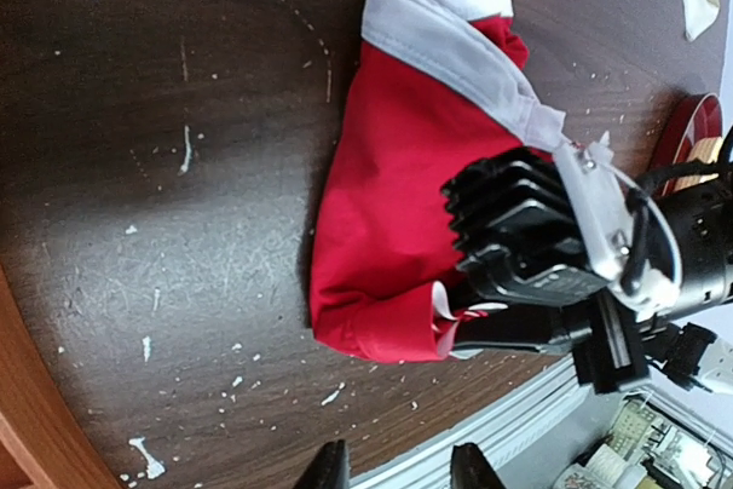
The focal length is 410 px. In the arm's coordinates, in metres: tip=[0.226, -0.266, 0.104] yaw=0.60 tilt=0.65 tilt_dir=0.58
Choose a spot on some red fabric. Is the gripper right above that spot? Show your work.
Red fabric: pixel (382, 236)
Going straight down, the gripper lands at: (264, 296)
Error right in the image ≈ 0.047 m
Error up in the image ≈ 0.021 m
Image right, in the arm's axes = (cos(yaw), sin(yaw)) = (cos(0.60), sin(0.60)) = (0.825, 0.565)
Image up, in the arm's axes = (-sin(yaw), cos(yaw)) = (-0.565, 0.825)
Move = error right · image right + error up · image up = 0.047 · (0.825, 0.565) + 0.021 · (-0.565, 0.825) = (0.027, 0.044) m
New position = tip + move = (0.226, -0.266) + (0.027, 0.044) = (0.253, -0.222) m
Length of the move = √(0.027² + 0.044²) = 0.052 m
Lined up (within 0.02 m)? 0.052 ≥ 0.02, so no
